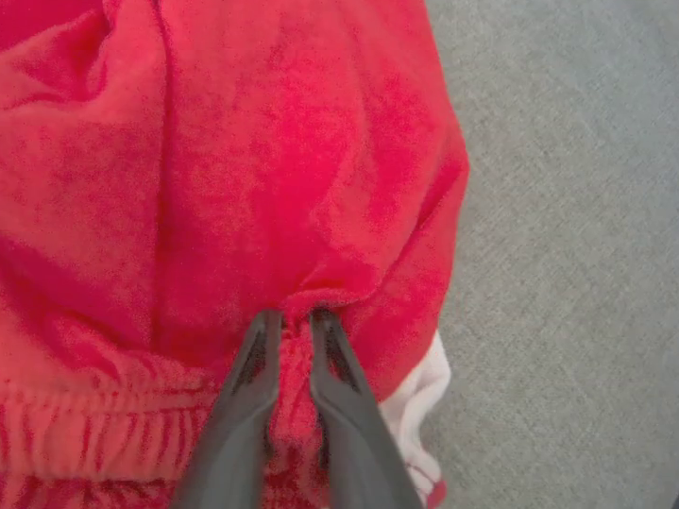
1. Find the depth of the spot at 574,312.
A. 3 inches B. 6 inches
B. 6 inches
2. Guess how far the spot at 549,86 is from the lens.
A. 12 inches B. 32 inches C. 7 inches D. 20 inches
C. 7 inches
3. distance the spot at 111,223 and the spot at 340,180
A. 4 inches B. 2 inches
B. 2 inches
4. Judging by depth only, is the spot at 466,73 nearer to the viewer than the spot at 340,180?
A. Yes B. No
B. No
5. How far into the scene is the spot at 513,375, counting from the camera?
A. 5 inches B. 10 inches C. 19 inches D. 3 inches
A. 5 inches
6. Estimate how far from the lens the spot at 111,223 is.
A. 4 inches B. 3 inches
A. 4 inches
